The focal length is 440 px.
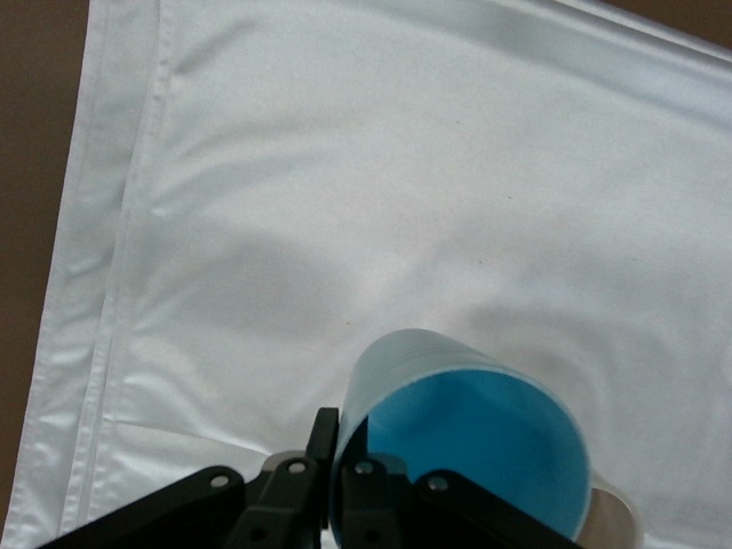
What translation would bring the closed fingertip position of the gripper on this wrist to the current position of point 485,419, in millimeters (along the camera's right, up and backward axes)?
(62, 0, -31)

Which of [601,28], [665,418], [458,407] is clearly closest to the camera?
[458,407]

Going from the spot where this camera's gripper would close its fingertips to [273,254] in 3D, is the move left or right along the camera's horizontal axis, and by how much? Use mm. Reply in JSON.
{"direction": "left", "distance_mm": 55}

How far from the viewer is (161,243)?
0.302 meters

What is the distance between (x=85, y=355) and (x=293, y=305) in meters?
0.159

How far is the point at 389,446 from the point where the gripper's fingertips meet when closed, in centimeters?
4.6

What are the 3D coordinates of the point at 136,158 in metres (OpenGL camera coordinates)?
(-0.152, 0.079, -0.288)

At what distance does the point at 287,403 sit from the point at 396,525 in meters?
0.256

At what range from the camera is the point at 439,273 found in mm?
309

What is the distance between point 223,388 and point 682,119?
36.5cm

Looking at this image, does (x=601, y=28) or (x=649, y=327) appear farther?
(x=649, y=327)

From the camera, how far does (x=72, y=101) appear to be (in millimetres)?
280

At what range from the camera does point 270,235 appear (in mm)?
301

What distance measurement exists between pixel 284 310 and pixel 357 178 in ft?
0.345

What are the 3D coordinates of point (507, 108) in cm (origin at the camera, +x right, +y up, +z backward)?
(8.8, 11.0, -28.3)

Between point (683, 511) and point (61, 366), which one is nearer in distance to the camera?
point (61, 366)

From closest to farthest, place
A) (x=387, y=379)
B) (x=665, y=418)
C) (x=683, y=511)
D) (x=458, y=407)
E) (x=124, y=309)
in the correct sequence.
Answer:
(x=387, y=379)
(x=458, y=407)
(x=124, y=309)
(x=665, y=418)
(x=683, y=511)

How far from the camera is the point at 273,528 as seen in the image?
88 mm

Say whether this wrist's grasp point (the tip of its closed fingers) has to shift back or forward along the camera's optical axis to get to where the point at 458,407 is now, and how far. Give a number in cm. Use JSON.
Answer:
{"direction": "forward", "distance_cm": 4.4}

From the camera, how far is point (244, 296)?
312 mm

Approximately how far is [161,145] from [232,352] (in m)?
0.149

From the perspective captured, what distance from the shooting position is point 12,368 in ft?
1.062

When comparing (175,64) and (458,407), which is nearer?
(458,407)

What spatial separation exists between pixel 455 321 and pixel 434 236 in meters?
0.064

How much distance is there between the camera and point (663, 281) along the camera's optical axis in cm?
31.2

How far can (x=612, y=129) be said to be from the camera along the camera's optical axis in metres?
0.286

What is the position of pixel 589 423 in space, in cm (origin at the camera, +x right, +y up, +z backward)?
(17.0, -11.2, -34.0)
